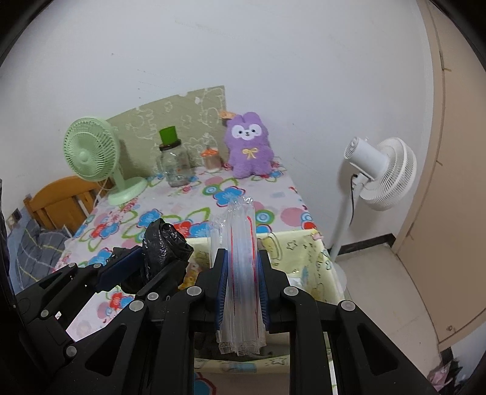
<question>If the fan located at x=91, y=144 were turned to face away from the purple plush toy, which way would it face in the image, right or left?</question>
<answer>left</answer>
<question>In a horizontally flipped copy of this photo, is the fan to the right or left of the purple plush toy?</question>
<answer>right</answer>
